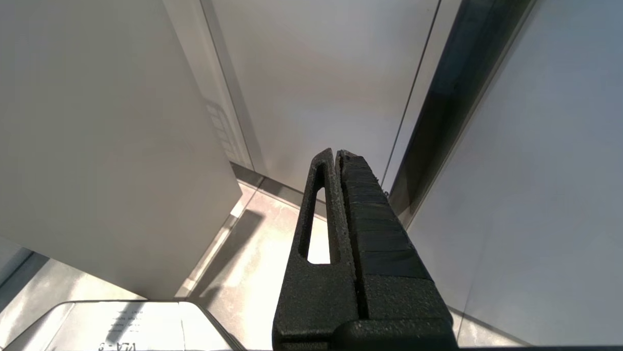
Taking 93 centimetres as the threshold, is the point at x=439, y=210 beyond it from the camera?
no

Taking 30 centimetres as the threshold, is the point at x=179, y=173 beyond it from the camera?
yes

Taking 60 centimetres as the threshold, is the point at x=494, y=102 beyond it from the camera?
no

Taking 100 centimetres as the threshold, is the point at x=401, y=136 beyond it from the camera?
no

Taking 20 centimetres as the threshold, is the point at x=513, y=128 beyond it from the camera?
yes

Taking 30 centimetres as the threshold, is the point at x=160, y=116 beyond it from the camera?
yes

